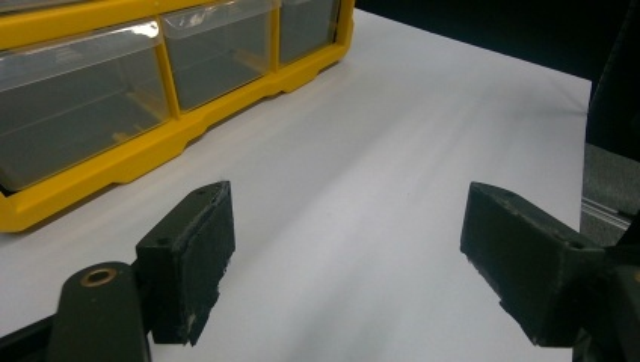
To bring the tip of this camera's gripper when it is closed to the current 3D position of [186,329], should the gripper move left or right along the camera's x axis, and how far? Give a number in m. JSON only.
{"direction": "left", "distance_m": 0.040}

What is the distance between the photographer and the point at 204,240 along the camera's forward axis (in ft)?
0.27

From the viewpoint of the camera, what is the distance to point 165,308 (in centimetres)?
7.2

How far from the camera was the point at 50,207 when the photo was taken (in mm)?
212

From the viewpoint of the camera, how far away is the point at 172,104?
26.2 cm

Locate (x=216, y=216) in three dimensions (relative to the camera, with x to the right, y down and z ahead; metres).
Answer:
(-0.028, 0.009, 0.087)

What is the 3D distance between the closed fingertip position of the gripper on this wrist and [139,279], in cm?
6.6

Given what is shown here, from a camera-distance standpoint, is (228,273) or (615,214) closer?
(228,273)

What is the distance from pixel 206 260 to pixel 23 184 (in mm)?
202

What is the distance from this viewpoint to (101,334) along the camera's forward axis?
53 millimetres

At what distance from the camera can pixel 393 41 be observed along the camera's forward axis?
51.0 centimetres

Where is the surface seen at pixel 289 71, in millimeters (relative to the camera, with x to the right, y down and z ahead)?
(-34, -119, 355)

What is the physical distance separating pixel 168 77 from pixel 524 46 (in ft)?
4.29

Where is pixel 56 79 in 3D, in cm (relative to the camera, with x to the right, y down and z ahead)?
(-15.6, -6.0, 19.2)

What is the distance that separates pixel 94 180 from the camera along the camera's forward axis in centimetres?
22.8

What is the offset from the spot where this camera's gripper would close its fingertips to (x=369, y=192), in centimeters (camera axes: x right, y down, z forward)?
(3.1, 0.2, 16.1)

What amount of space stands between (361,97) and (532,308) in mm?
343

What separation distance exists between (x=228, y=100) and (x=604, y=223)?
1.38 m

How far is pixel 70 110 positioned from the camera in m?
0.21

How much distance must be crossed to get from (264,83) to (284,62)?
1.61 inches

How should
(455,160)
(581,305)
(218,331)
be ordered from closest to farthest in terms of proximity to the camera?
(581,305) → (218,331) → (455,160)

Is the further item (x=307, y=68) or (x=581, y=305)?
(x=307, y=68)

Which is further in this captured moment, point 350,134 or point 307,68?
point 307,68

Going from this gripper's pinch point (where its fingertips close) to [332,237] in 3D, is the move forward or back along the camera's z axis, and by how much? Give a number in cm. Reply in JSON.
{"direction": "forward", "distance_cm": 12.4}

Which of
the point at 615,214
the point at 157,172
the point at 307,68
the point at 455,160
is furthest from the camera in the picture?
the point at 615,214

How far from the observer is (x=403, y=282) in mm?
219

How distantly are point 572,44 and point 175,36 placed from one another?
1324 mm
